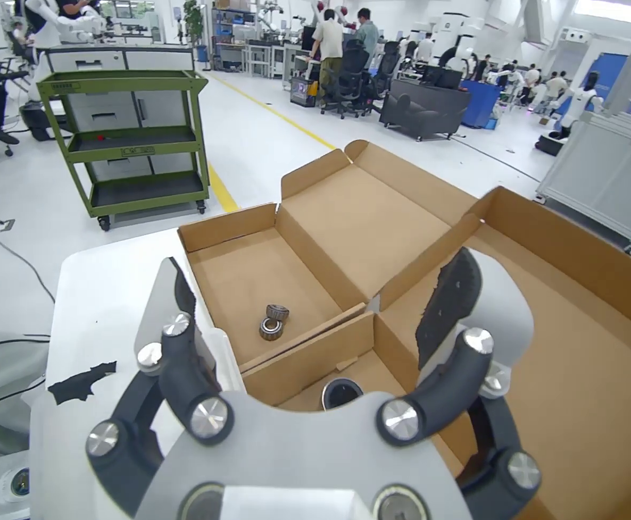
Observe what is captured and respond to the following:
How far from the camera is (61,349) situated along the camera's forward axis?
1.190 feet

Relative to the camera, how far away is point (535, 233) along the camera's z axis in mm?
292

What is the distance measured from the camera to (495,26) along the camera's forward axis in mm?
4259

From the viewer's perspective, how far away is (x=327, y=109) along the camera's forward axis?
3.526 m

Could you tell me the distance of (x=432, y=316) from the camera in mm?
98

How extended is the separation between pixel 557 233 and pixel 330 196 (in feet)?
1.247

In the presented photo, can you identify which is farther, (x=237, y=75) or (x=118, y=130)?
(x=237, y=75)

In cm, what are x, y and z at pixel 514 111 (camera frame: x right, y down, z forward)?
(417.6, -310.3, 482.3)

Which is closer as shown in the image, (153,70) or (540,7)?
(153,70)

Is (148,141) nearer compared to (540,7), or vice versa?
(148,141)

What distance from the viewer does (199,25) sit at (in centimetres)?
421.5

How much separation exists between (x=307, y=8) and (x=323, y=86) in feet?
10.774

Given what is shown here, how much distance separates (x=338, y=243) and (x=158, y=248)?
374 millimetres

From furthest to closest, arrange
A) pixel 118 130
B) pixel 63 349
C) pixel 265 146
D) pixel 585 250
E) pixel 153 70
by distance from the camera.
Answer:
pixel 265 146
pixel 118 130
pixel 153 70
pixel 63 349
pixel 585 250

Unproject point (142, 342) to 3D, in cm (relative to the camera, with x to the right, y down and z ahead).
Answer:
(-5.6, 2.7, 8.3)

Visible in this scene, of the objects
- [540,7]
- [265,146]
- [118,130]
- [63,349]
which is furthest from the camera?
[540,7]

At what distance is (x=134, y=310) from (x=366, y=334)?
0.377m

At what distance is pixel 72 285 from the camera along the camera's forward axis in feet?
1.448

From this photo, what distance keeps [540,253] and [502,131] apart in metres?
4.992

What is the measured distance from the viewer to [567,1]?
3.720 m

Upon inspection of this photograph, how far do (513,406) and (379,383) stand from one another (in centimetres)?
15.9

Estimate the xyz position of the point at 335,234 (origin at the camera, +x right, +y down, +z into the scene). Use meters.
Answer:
(0.035, -0.049, 0.478)

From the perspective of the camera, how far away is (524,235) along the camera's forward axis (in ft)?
0.999
